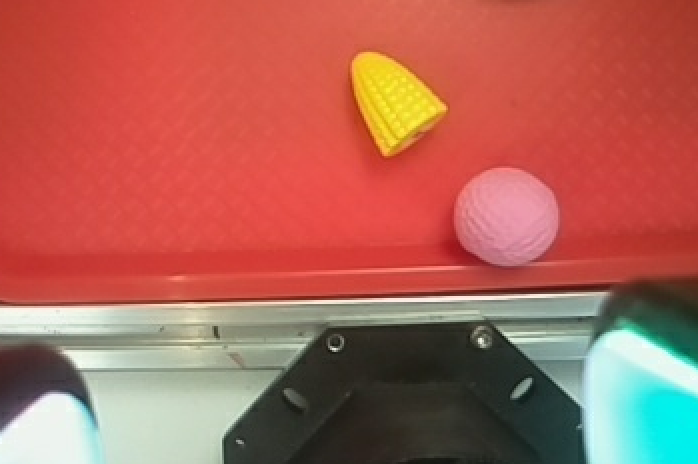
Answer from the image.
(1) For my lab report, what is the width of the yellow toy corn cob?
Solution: 1.1 inches
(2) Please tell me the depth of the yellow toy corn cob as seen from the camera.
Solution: 10.6 inches
